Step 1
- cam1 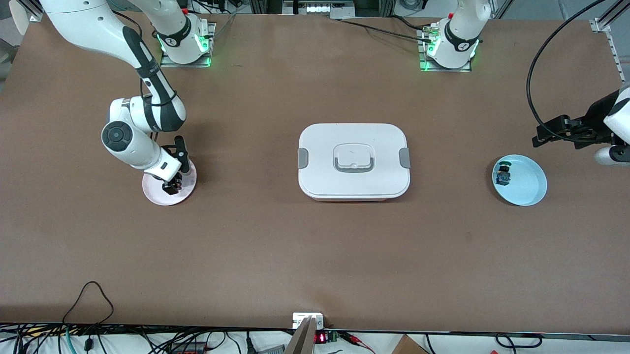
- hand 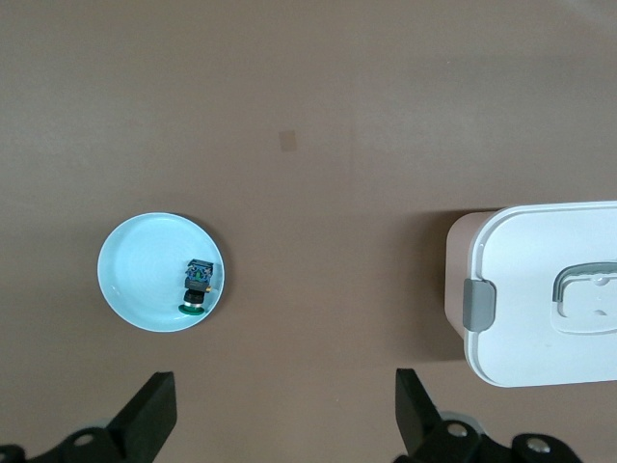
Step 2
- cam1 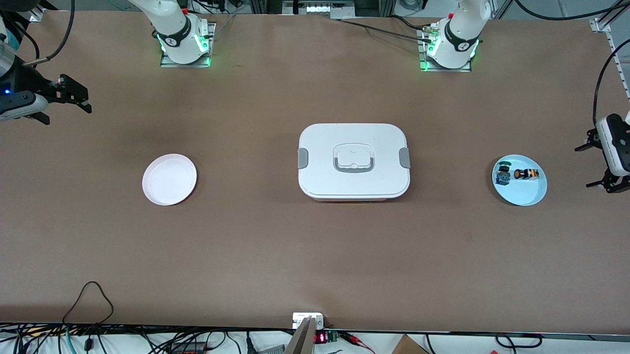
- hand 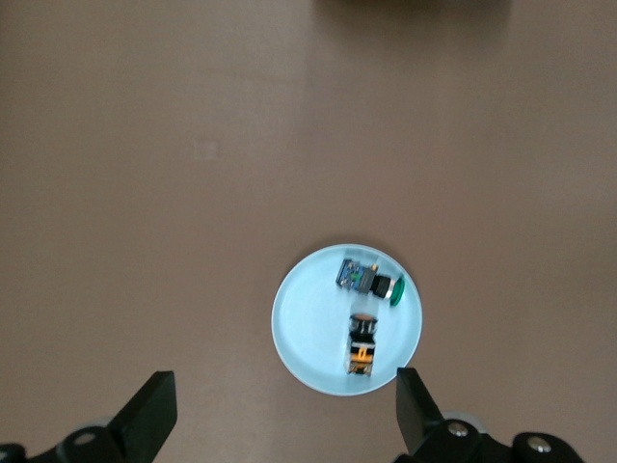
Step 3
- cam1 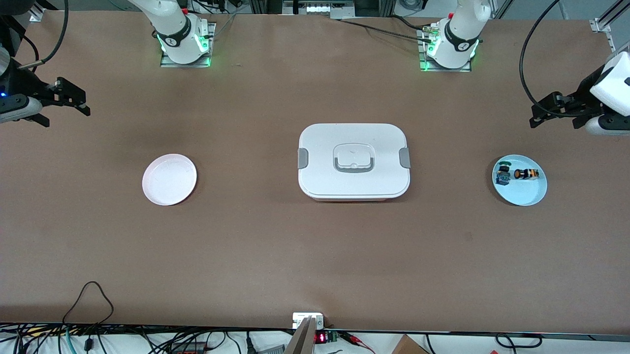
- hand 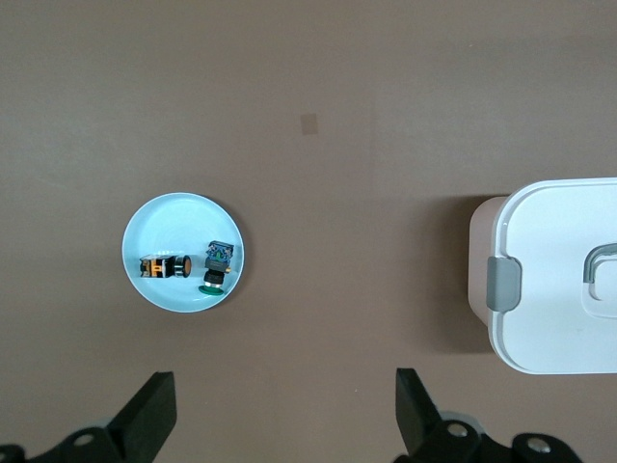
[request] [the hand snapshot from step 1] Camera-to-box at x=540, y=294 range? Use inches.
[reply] 17.8 inches
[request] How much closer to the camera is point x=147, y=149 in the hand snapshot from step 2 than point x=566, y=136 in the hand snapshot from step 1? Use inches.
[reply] 4.8 inches
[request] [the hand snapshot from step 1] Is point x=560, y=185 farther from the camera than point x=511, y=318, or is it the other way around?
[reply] Point x=560, y=185
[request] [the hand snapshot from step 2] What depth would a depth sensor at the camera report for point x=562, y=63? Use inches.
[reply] 18.7 inches
